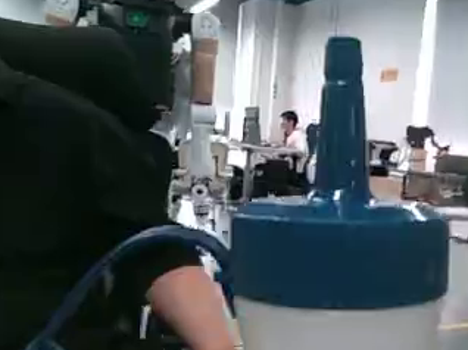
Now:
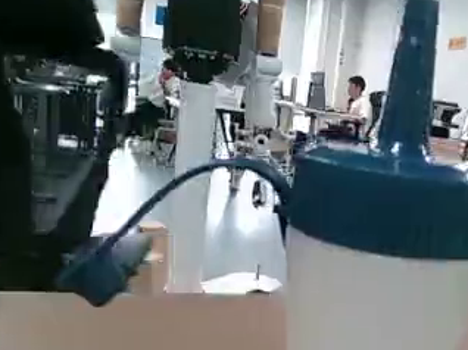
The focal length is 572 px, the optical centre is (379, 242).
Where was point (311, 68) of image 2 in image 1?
[244, 103]
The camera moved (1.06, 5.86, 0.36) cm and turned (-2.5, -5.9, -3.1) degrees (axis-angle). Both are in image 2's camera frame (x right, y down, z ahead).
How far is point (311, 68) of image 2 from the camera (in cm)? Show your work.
Same point in image 1: (244, 103)
Lens distortion: small
Corrected for the turn = (244, 103) rotated by (2.5, 5.9, 3.1) degrees = (312, 74)
Parallax in y = 74 - 68 = 6 px, too small to triangulate
Depth ≈ 633.1 cm
